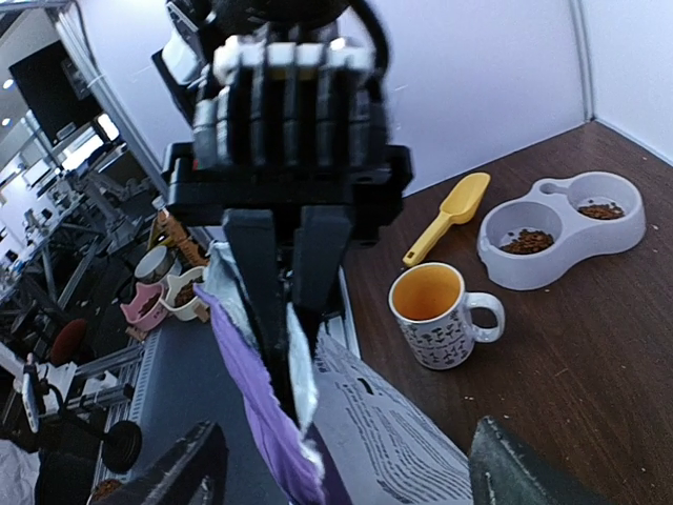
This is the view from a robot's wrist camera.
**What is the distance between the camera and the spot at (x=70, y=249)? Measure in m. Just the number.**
3.40

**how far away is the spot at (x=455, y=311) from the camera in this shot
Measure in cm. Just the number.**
37

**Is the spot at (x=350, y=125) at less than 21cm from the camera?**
Yes

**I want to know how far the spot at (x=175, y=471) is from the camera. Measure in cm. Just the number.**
6

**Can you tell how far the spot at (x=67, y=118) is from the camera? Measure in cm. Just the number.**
61

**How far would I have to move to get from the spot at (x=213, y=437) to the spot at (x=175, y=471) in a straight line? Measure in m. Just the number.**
0.02

